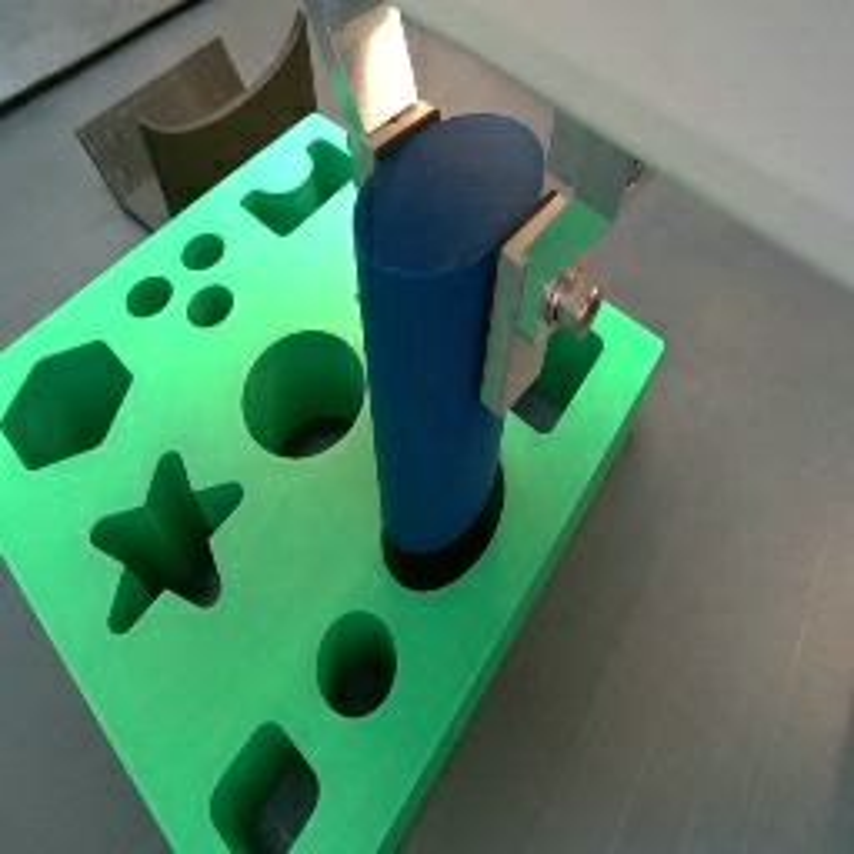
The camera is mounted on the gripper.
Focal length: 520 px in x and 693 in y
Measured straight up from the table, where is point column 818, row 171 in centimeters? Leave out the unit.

18.7

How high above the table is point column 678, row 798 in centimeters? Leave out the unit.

0.0

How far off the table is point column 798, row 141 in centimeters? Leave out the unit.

18.8

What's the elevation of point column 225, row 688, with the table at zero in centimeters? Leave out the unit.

4.9

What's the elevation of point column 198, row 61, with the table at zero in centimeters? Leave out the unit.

3.5

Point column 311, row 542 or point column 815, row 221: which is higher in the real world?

point column 815, row 221

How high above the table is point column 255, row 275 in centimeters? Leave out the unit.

4.9

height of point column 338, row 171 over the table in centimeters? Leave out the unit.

3.8

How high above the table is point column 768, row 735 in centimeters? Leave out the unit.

0.0

